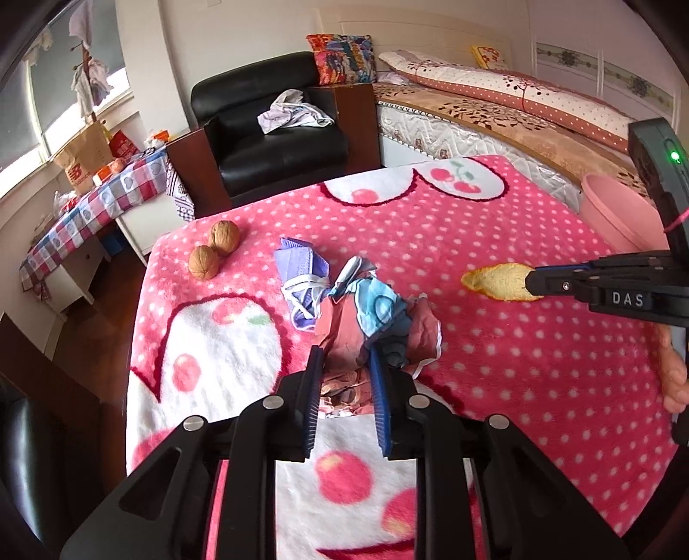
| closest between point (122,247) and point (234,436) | point (234,436) |
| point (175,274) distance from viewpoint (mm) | 236 |
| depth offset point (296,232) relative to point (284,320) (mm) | 71 |
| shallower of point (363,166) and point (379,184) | point (379,184) |
